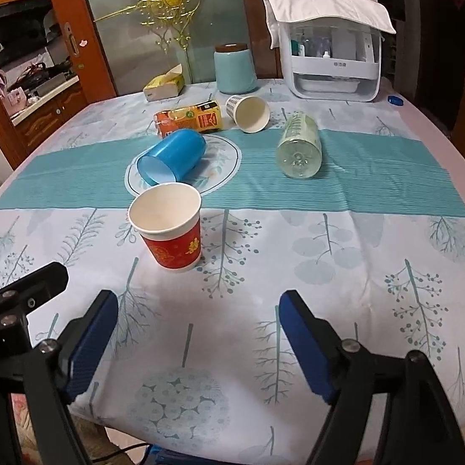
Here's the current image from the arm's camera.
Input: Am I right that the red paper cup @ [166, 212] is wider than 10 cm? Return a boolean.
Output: false
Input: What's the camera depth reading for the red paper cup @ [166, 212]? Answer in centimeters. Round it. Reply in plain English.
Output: About 26 cm.
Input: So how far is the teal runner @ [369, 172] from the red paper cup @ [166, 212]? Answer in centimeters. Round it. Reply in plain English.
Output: Roughly 32 cm.
